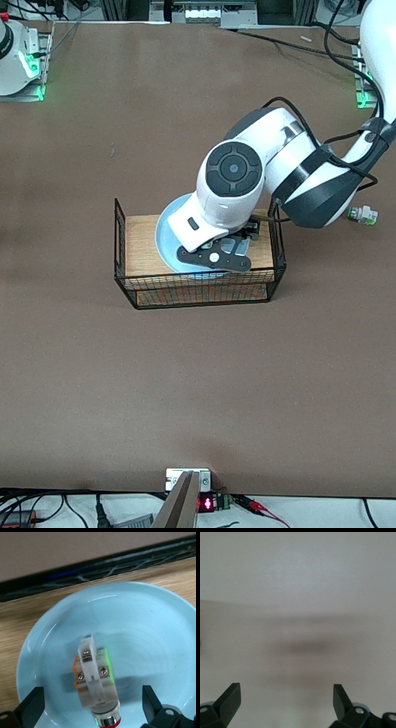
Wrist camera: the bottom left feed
The distance between the lens and the red button located at 96,683 is 13.0 centimetres.
The distance between the lens and the light-blue plate located at 167,646 is 16.6 centimetres.
For the fingers to line up with the light-blue plate located at 167,646, the hand should shift 7.4 centimetres right.
In the wrist camera view, aligning the jaws with the red button located at 96,683 takes a move of 0.4 centimetres right and 2.1 centimetres up.
Seen from the wrist camera, the light-blue plate located at 167,646 sits off the gripper axis vertically, at 4.2 centimetres up.
